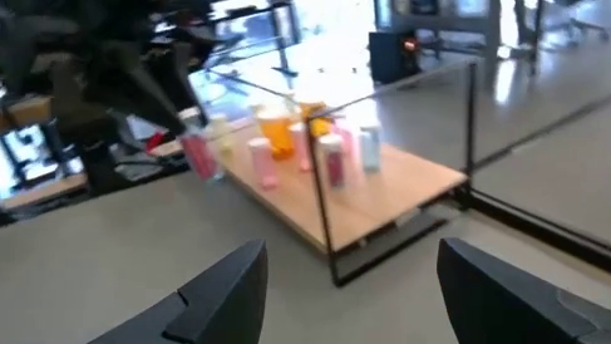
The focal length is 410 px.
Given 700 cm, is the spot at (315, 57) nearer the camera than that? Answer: yes
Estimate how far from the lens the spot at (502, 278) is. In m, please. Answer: approx. 0.077 m
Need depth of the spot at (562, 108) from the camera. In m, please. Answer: approx. 2.693 m
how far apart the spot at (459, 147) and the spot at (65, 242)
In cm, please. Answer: approx. 231.2 cm
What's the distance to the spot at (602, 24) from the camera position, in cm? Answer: approx. 400.7 cm
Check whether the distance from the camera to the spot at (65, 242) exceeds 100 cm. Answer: no
